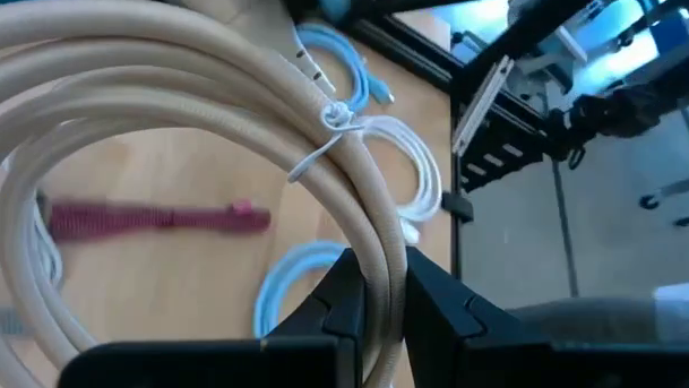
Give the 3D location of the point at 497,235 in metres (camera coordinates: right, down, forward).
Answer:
(0.843, 0.232, 2.016)

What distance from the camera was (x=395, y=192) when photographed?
46.4cm

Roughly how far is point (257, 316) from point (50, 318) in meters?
0.208

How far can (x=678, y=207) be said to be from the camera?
10.841ft

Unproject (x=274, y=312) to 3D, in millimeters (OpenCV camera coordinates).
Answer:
(-61, 103, 317)

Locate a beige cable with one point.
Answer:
[207,85]

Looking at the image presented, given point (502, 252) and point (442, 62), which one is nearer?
point (442, 62)

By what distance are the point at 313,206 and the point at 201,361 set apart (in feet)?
1.184

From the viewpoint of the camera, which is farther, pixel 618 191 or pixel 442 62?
pixel 618 191

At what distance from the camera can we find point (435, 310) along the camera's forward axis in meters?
0.068

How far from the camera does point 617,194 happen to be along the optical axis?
2.956m

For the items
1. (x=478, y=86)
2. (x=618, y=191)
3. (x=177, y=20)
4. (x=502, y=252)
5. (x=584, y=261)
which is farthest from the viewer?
(x=618, y=191)

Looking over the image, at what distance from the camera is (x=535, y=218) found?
88.99 inches

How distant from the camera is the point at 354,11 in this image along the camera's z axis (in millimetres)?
508

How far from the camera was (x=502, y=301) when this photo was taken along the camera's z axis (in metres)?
1.864

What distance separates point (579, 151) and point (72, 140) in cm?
79.1

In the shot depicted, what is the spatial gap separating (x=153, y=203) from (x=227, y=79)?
27.8cm

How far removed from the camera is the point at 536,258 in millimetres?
2127
